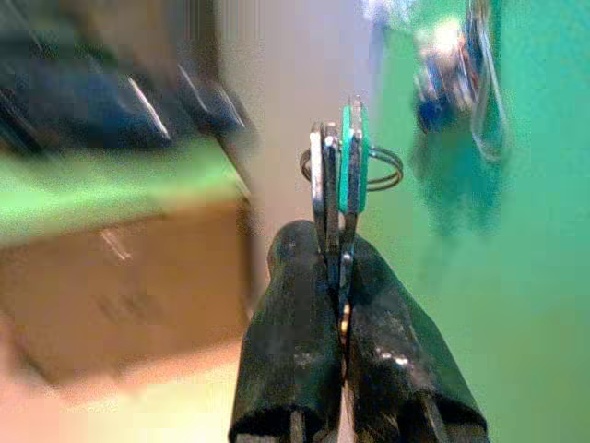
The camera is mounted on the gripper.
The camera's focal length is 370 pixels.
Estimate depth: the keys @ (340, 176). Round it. Around 7 centimeters.
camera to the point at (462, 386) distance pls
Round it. Close to 6 centimeters.
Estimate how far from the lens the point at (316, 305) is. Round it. 7 centimeters or so.
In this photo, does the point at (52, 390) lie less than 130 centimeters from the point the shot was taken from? Yep.
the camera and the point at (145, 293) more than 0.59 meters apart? Yep.
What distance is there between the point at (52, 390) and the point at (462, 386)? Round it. The distance is about 109 centimeters.
